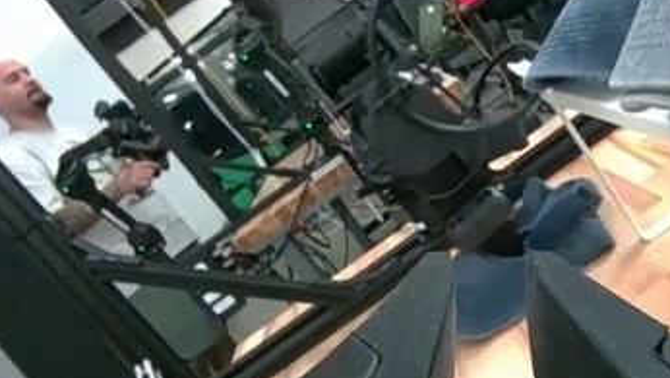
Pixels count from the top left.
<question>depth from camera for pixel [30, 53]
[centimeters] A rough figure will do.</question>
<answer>I'd estimate 268 cm.</answer>
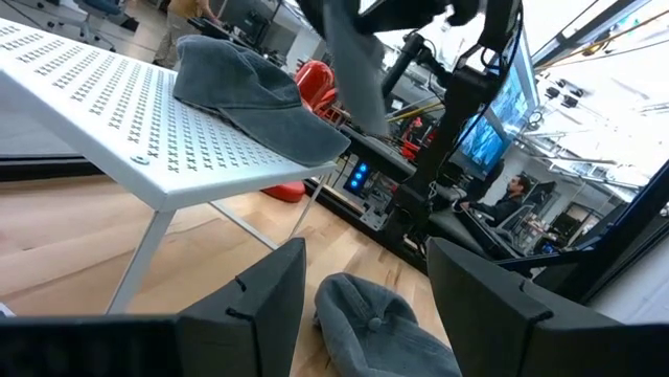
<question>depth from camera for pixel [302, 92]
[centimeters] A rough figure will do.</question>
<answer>I'd estimate 58 cm.</answer>
